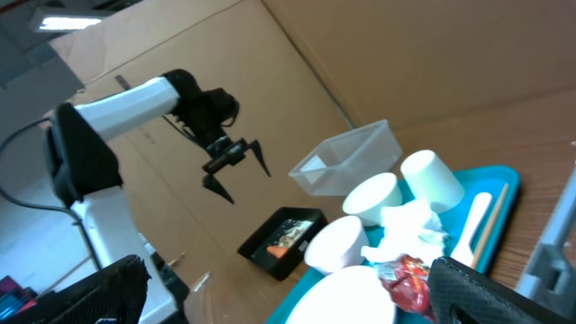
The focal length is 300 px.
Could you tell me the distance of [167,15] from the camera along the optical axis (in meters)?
0.935

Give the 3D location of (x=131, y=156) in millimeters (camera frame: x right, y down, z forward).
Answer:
(-470, -15, 905)

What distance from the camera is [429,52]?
26.62 inches

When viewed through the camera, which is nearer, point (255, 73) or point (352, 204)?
point (352, 204)

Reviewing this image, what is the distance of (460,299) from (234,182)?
954mm

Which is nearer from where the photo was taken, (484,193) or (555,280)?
(555,280)

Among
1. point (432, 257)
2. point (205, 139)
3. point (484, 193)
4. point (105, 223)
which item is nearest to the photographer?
point (432, 257)

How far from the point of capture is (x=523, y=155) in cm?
47.8

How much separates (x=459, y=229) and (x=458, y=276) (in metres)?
0.402

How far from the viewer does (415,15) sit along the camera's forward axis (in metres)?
0.645

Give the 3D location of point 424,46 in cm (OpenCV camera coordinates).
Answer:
(30.8, -26.1, 67.4)

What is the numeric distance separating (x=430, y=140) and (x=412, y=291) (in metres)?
0.513

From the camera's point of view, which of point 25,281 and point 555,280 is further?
point 25,281

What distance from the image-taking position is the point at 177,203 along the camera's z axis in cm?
94.7

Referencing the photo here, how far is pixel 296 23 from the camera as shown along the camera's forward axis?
3.132 feet

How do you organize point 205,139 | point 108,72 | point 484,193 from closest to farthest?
1. point 484,193
2. point 205,139
3. point 108,72

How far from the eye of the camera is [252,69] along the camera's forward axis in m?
1.030

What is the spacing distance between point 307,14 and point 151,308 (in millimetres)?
833

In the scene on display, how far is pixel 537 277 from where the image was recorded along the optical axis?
0.204 m

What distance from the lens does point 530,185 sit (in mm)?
415

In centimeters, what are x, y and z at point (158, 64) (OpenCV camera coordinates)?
(-40.0, -30.1, 92.8)

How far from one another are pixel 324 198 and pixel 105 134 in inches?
23.13

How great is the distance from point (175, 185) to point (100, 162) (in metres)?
0.539
